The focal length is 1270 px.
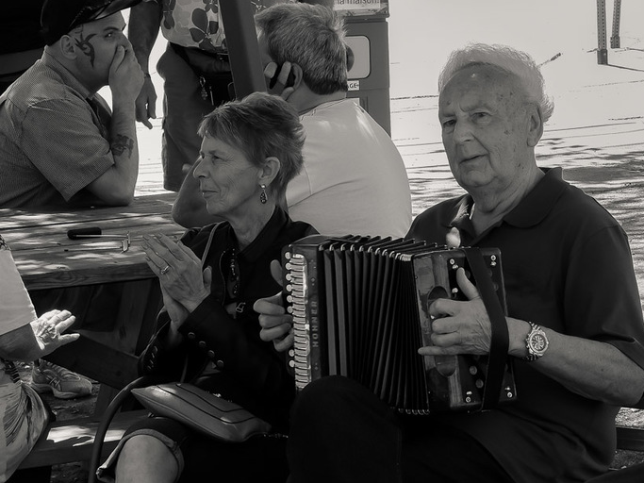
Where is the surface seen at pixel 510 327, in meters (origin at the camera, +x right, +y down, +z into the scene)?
(0.38, 0.17, 2.53)

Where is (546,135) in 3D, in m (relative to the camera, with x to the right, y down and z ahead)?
(1.86, -0.88, 10.52)

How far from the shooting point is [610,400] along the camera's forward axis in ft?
8.70

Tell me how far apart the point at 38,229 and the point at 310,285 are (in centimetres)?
157

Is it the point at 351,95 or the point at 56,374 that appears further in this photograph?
the point at 351,95

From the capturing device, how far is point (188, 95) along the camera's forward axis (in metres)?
5.47

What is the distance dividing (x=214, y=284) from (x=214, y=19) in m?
2.34

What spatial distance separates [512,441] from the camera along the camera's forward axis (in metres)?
2.68

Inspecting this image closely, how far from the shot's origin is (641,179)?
28.3 feet

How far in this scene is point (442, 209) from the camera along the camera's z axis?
10.3ft

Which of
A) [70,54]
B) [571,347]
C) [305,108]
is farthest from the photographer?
[70,54]

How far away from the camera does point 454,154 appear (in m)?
2.94

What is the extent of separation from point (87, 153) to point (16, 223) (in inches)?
13.7

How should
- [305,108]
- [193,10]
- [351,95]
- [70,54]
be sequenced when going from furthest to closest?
1. [351,95]
2. [193,10]
3. [70,54]
4. [305,108]

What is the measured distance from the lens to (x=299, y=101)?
12.1ft

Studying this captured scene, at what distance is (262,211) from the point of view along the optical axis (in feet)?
10.8

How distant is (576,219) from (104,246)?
157 cm

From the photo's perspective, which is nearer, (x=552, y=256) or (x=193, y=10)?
(x=552, y=256)

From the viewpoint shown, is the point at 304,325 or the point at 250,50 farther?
the point at 250,50

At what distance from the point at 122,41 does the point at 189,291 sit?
1.75 metres

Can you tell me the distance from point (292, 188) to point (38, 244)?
34.0 inches

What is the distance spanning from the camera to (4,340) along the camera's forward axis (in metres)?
3.12

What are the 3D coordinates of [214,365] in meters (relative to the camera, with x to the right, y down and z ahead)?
(-0.27, 0.32, 3.23)
